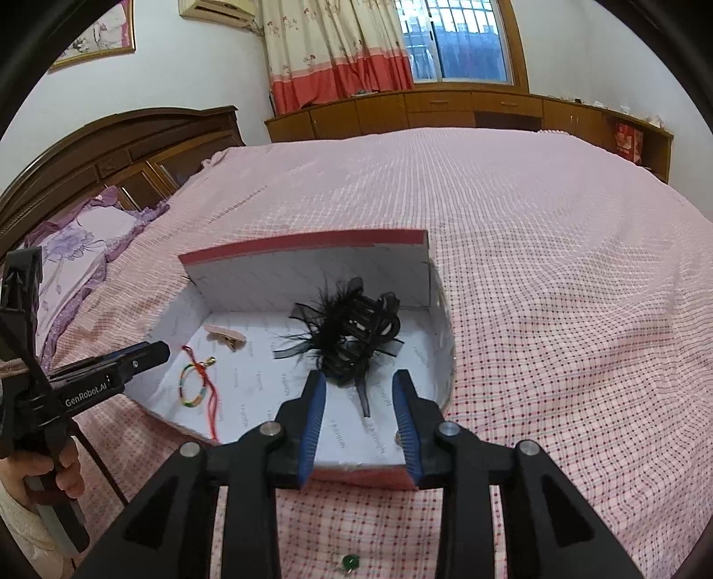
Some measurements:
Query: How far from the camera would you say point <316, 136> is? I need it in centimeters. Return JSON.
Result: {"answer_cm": 186.4}
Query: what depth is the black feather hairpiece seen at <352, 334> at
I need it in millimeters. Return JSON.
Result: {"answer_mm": 190}
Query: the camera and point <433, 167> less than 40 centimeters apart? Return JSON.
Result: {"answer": false}
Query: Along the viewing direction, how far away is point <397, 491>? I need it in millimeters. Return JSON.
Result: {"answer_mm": 135}
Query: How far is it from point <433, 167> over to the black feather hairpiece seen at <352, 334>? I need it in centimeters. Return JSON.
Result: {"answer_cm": 51.8}
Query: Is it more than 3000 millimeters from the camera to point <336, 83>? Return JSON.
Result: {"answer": false}
